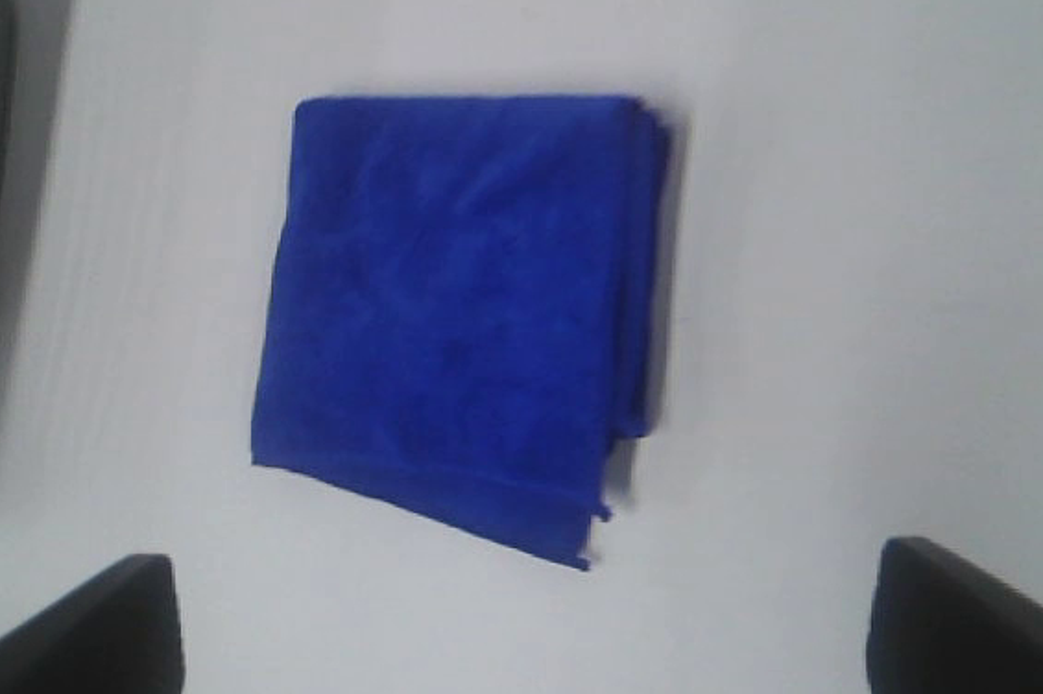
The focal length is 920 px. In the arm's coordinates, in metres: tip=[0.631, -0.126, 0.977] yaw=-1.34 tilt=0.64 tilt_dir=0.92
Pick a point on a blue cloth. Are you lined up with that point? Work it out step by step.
Blue cloth: at (456, 346)
Spot straight below the gripper: (778, 532)
Error right in the picture ≈ -0.121 m
Error up in the picture ≈ 0.071 m
Picture right, in the arm's axes = (cos(yaw), sin(yaw)) = (cos(-1.34), sin(-1.34)) = (0.229, -0.973)
Picture up, in the arm's axes = (-sin(yaw), cos(yaw)) = (0.973, 0.229)
Move = error right × picture right + error up × picture up = -0.121 × (0.229, -0.973) + 0.071 × (0.973, 0.229) = (0.041, 0.134) m
Target = tip + move = (0.631, -0.126) + (0.041, 0.134) = (0.672, 0.008) m
Length of the move = √(0.041² + 0.134²) = 0.140 m
Lined up (within 0.02 m)? 0.140 ≥ 0.02, so no
